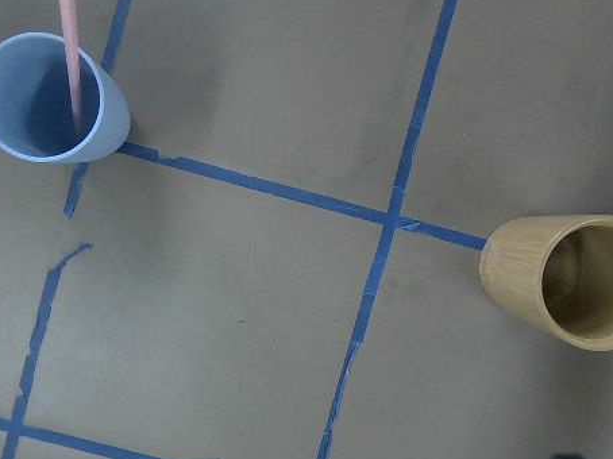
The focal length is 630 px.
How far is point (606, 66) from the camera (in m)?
0.498
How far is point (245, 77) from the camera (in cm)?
49.2
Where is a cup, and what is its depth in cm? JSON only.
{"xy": [583, 276], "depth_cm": 48.3}
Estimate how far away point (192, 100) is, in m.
0.492
